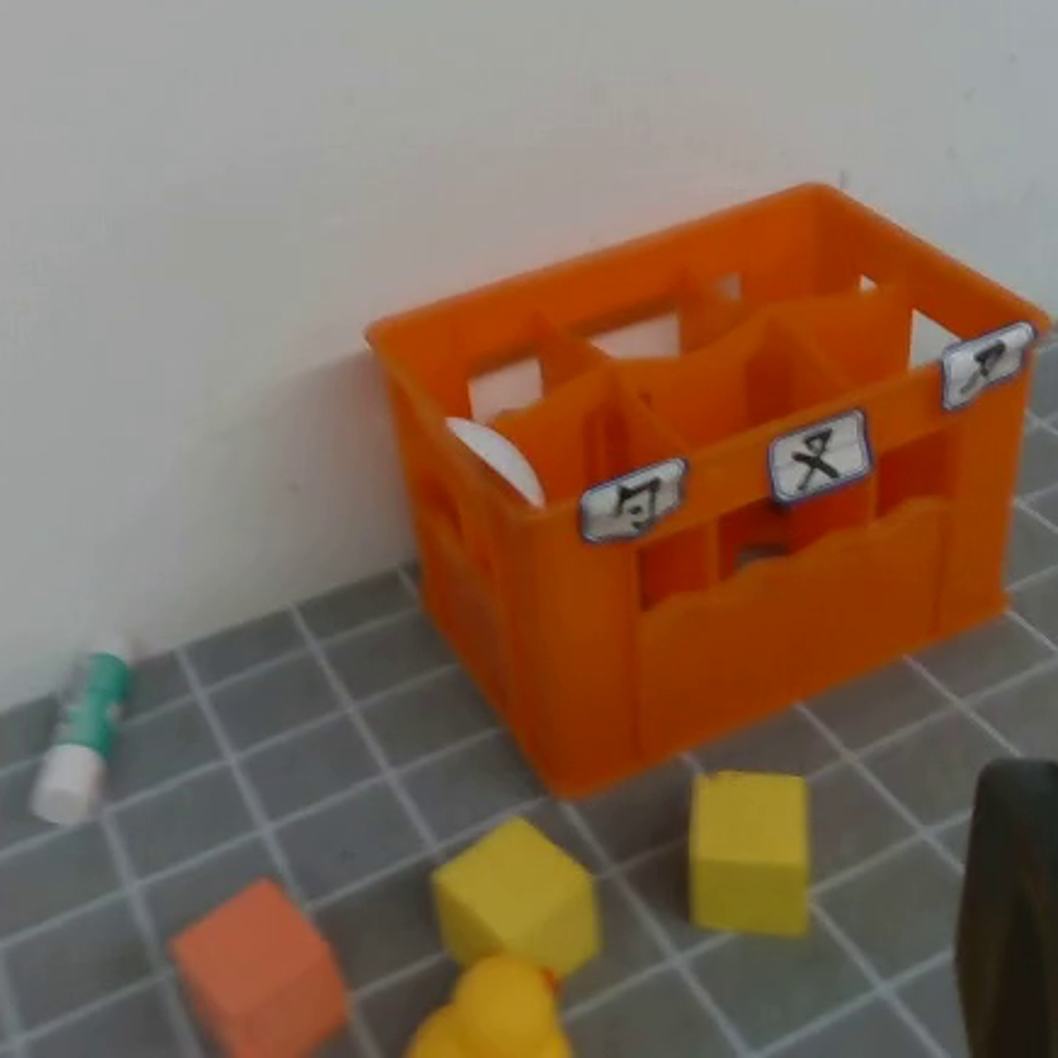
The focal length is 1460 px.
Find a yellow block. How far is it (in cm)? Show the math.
Position in the image: (748, 850)
Opposite edges: (749, 775), (749, 930)
Span in the image = 930 − 775 = 155 px
True span ≈ 4.8 cm
Depth = focal length × true span / span in the image = 1460 × 4.8 / 155 = 45.2 cm
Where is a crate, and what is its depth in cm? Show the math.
Position in the image: (775, 513)
Opposite edges: (422, 577), (1027, 375)
Span in the image = √((1027 − 422)² + (577 − 375)²) = 638 px
True span ≈ 23.5 cm
Depth = focal length × true span / span in the image = 1460 × 23.5 / 638 = 53.8 cm
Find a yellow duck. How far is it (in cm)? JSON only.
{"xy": [501, 1015], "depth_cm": 40.7}
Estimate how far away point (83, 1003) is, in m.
0.470
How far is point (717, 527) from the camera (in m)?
0.485
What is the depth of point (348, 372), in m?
0.571
